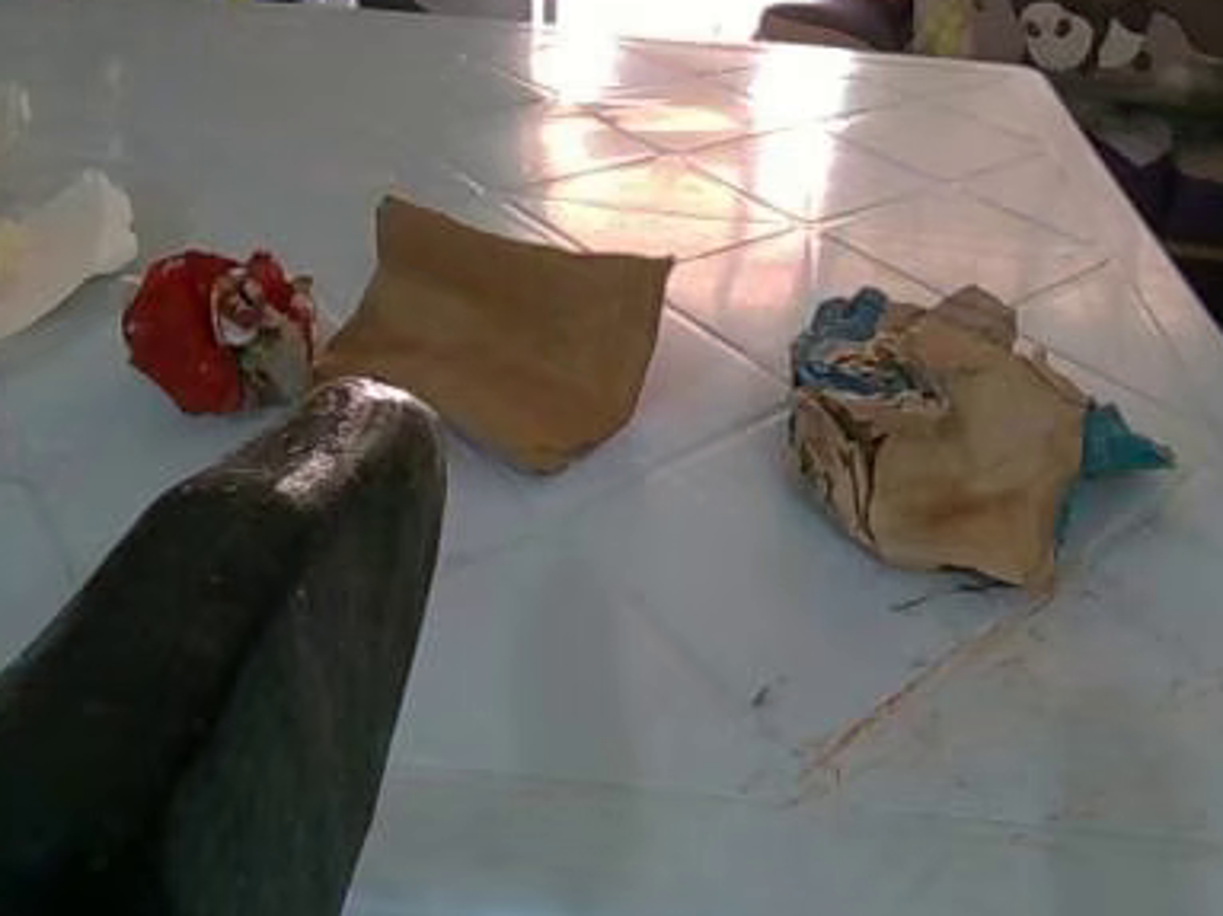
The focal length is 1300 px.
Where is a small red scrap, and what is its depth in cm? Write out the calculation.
Location: (218, 330)
Opposite edges: (122, 331), (314, 331)
Apparent size = 314 - 122 = 192 px
Real size ≈ 5.0 cm
Distance = focal length · real size / apparent size = 1300 · 5.0 / 192 = 33.9 cm
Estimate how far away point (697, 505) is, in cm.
34.5
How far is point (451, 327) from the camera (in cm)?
40.0
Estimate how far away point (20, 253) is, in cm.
40.1
